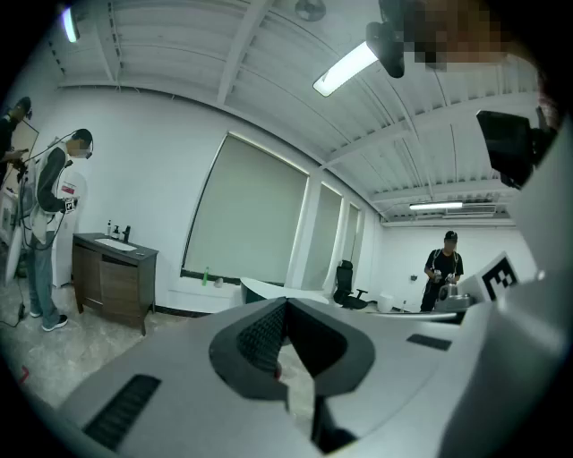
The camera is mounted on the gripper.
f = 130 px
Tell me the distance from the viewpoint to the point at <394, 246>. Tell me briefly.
Roughly 3.29 m from the viewpoint.
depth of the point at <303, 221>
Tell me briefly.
Estimated at 2.27 m.
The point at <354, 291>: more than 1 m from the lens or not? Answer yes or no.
Yes.
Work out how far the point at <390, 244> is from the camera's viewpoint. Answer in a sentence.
It's roughly 3.40 m from the lens.
